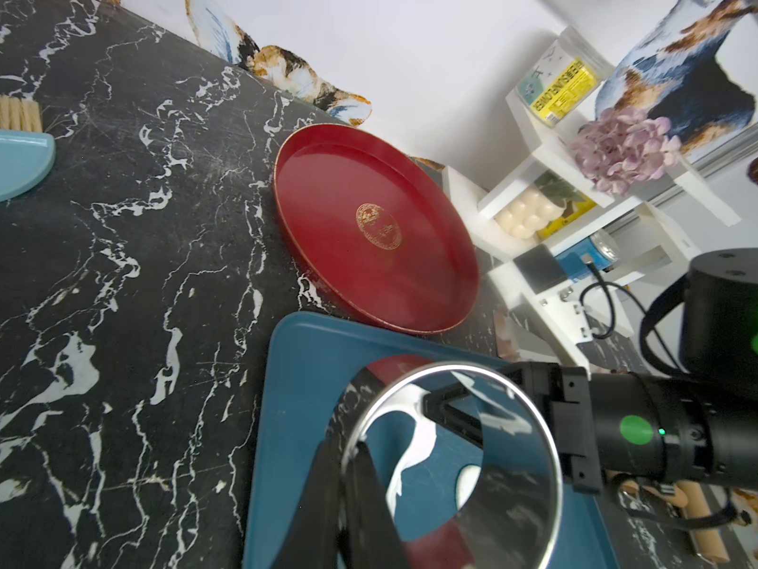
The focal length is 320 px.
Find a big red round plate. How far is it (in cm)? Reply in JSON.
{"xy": [381, 245], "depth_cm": 40.6}
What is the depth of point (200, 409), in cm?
22.6
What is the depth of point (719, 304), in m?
0.177
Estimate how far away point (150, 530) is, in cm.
18.5
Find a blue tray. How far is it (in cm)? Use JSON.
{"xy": [321, 348], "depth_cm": 29.2}
